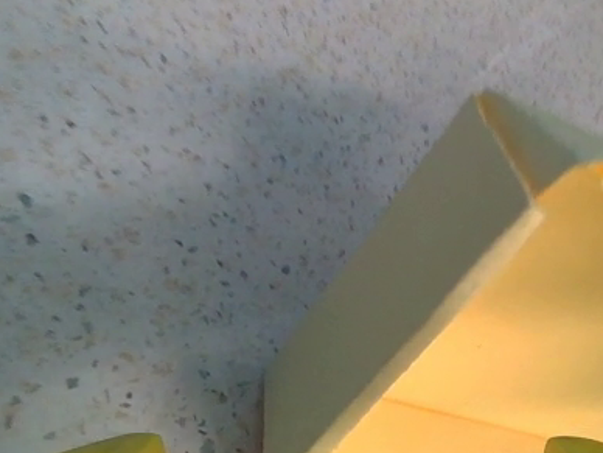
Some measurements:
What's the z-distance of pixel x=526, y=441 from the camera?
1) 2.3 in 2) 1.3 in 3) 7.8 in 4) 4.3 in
3
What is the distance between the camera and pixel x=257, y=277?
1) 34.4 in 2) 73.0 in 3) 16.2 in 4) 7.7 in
4
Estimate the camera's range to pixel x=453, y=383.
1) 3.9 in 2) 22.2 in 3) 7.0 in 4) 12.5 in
3
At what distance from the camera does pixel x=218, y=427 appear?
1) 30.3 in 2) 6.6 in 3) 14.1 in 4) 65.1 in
2
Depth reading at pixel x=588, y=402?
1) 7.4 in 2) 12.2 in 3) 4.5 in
1
